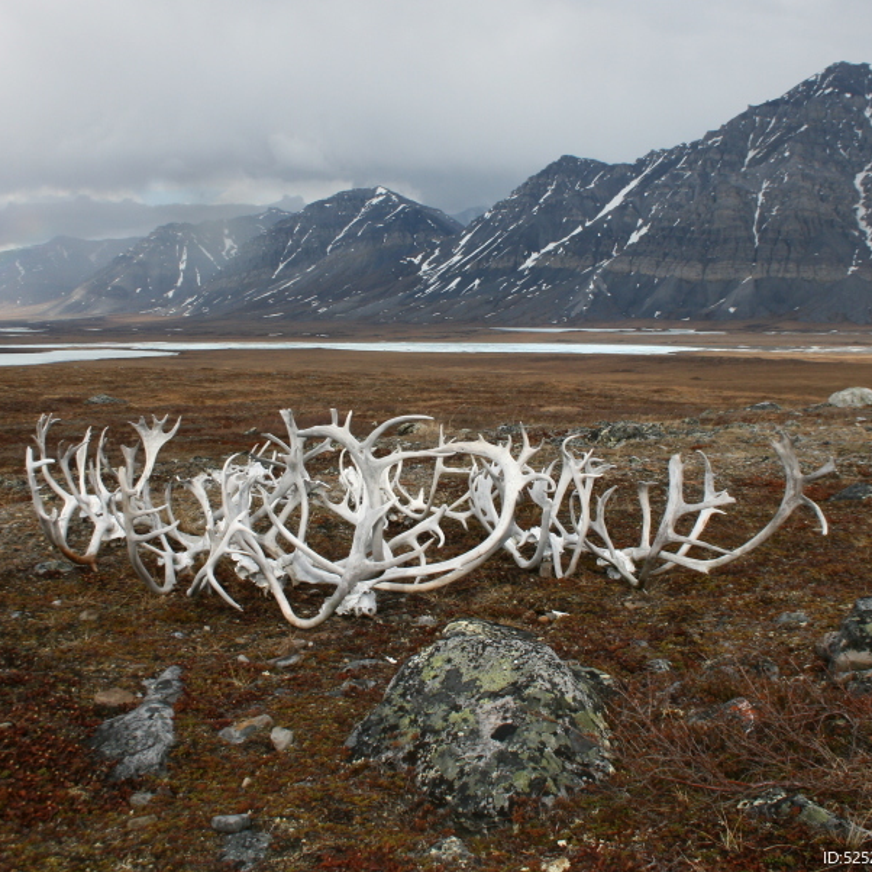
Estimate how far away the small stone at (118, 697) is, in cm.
517.6
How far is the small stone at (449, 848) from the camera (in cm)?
347.0
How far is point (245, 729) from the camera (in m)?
4.820
